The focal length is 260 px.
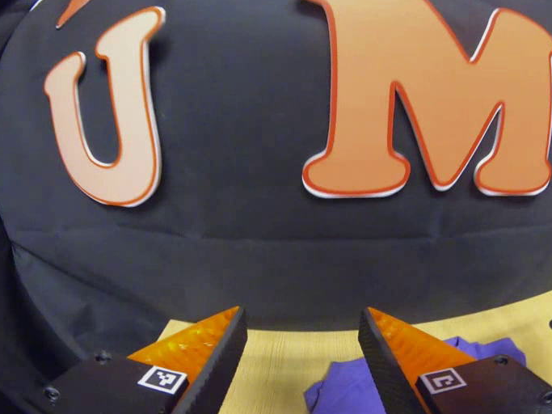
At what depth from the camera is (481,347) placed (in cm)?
33.3

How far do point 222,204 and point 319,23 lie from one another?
27.9 centimetres

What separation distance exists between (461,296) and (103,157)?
70.4cm

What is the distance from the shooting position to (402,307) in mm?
419

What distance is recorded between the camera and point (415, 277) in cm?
36.9

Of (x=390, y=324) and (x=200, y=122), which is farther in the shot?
(x=200, y=122)

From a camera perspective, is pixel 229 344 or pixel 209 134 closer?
pixel 229 344

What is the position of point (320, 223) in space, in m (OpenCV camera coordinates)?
(0.058, 0.025, 0.333)

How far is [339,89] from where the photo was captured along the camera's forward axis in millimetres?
231

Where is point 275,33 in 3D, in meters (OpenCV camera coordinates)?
(-0.006, -0.213, 0.220)

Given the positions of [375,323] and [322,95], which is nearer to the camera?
[375,323]

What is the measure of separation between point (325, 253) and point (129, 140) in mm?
330

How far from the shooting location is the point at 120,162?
320 mm

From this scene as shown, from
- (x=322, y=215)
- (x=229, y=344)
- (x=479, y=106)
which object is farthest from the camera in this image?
(x=322, y=215)

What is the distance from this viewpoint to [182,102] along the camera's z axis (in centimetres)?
27.5

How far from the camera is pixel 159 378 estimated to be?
6.1 centimetres

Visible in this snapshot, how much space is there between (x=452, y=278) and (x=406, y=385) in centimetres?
41.3

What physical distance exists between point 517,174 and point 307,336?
0.527 metres

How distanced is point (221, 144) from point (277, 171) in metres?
0.077

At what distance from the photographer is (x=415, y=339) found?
0.094 meters

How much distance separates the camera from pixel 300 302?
43.3cm

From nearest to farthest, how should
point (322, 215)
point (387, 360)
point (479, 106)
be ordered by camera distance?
point (387, 360) → point (479, 106) → point (322, 215)

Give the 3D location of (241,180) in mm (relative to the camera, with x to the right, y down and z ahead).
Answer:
(-44, -37, 319)
